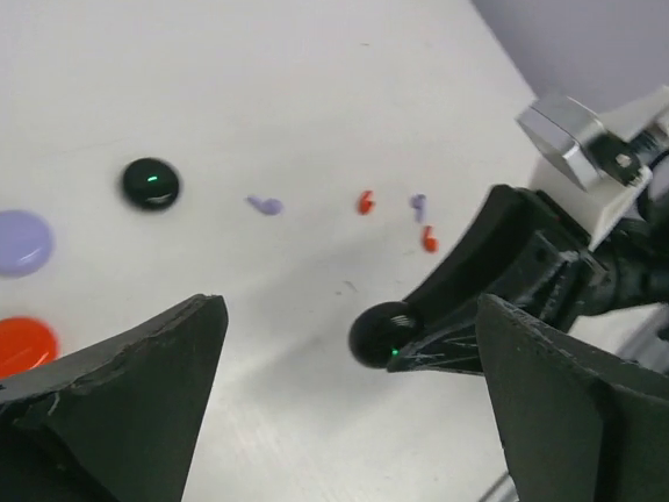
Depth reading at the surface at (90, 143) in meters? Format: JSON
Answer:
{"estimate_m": 0.400}
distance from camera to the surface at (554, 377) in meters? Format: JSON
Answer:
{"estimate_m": 0.089}
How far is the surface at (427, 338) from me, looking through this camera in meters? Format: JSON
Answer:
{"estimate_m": 0.265}
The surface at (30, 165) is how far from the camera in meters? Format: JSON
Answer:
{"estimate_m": 0.374}
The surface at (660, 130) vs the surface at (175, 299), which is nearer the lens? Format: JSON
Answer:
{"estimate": "surface at (660, 130)"}
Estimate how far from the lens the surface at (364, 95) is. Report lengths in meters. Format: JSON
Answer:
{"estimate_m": 0.563}
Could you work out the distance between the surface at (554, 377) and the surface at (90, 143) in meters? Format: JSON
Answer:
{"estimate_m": 0.421}
